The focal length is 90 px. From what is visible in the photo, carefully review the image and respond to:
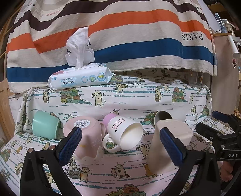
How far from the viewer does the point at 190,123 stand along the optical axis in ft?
1.127

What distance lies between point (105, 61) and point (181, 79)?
423 millimetres

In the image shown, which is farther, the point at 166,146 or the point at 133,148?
the point at 133,148

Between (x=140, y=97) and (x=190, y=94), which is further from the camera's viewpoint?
(x=190, y=94)

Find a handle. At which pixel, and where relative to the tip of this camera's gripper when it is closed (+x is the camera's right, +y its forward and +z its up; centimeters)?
(105, 145), offset (-3.7, 9.2, -8.3)

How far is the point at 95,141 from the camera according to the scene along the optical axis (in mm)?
159

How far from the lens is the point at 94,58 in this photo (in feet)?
1.006

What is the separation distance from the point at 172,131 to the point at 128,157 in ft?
0.415

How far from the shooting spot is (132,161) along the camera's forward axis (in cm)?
18.0

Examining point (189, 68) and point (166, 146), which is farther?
point (189, 68)

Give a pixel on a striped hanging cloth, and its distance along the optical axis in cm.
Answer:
(120, 37), 28.0 cm

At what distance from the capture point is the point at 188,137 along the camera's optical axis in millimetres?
109

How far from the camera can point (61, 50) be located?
26.1cm

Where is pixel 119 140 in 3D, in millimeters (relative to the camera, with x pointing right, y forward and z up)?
(-1, 191, -87)

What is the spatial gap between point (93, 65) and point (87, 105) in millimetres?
122

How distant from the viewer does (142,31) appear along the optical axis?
0.865ft

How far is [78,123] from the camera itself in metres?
0.171

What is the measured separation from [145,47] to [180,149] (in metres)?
0.335

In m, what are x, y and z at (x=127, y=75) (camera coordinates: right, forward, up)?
(0.031, 0.394, 0.110)

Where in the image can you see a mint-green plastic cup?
(44, 124)
